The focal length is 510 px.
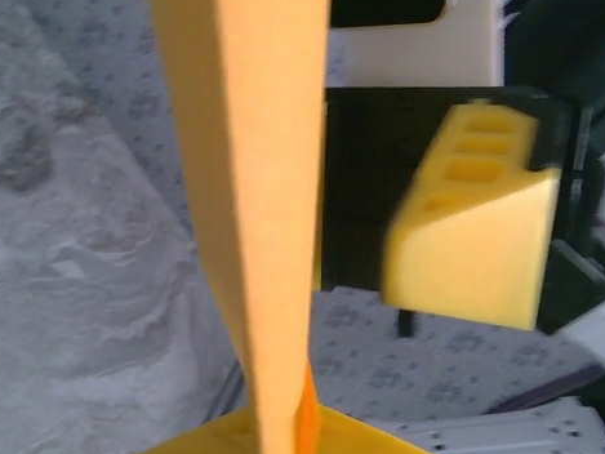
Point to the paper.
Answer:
(245, 125)

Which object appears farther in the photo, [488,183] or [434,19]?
[434,19]

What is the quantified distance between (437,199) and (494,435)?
35.0cm

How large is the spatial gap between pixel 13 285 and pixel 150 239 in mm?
212

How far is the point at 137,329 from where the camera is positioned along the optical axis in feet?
1.626

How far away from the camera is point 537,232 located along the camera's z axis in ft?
0.333

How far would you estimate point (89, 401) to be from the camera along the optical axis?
400mm

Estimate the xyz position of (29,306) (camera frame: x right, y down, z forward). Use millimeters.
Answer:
(-222, 64, 397)

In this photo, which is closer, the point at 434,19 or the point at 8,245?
the point at 434,19

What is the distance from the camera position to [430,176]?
0.348 feet

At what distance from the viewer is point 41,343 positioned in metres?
0.389

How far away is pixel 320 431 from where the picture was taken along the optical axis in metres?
0.076

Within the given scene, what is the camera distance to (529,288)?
10.5cm

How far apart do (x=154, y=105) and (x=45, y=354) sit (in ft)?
1.335

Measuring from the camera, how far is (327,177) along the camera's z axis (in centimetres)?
16.8

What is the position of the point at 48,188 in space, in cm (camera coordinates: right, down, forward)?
(-25.2, -3.8, 48.8)

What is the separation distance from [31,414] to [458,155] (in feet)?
1.193

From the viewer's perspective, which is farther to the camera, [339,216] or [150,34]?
[150,34]
